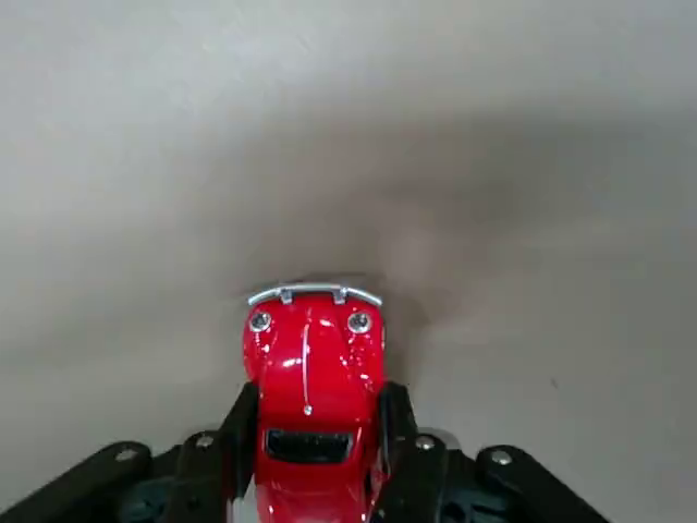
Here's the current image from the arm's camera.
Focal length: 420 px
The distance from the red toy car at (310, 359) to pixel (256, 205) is 5.4 cm.
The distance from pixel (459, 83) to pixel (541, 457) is 14.0 cm.
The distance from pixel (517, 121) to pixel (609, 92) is 2.6 cm.
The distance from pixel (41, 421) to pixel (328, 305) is 15.1 cm.
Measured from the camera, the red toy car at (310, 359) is 12.9 cm away.
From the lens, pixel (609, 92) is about 11.9 cm away.
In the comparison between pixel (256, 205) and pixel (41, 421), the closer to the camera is pixel (256, 205).
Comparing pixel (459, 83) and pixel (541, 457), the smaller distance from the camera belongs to pixel (459, 83).
